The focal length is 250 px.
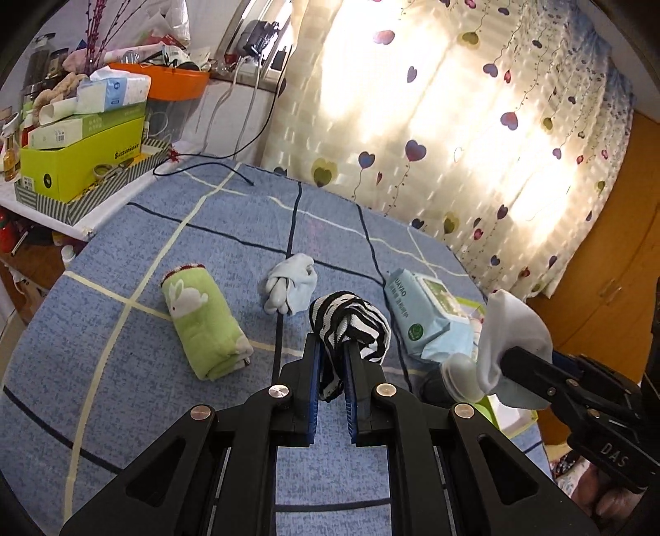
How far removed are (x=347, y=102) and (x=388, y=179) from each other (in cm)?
27.0

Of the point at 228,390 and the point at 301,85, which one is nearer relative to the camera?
the point at 228,390

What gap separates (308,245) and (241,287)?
0.156m

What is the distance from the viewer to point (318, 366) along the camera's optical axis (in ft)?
0.309

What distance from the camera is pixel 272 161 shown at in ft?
1.867

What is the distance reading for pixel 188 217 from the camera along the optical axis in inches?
13.05

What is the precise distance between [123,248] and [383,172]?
2.174 feet

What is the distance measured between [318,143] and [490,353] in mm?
608

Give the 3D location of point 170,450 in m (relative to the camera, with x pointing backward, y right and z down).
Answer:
(-0.047, -0.044, 0.048)

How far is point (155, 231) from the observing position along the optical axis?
11.14 inches

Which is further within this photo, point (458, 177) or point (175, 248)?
point (458, 177)

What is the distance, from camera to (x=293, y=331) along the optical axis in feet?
0.898

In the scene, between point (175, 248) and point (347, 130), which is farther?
point (347, 130)

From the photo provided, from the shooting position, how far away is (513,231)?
825 millimetres

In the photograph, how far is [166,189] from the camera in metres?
0.354

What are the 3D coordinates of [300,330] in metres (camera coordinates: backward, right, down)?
(-0.280, -0.030, 0.060)

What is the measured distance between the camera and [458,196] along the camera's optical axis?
0.732 m
